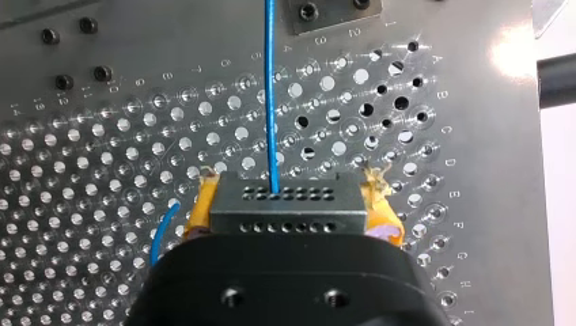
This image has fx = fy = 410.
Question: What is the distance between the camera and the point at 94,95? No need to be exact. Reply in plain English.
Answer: Somewhere near 282 mm.

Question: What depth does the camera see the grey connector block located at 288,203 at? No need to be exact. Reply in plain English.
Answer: 107 mm or so.

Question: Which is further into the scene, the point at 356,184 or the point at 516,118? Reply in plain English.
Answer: It would be the point at 516,118.

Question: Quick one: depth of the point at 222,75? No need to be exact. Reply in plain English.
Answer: The depth is 267 mm.

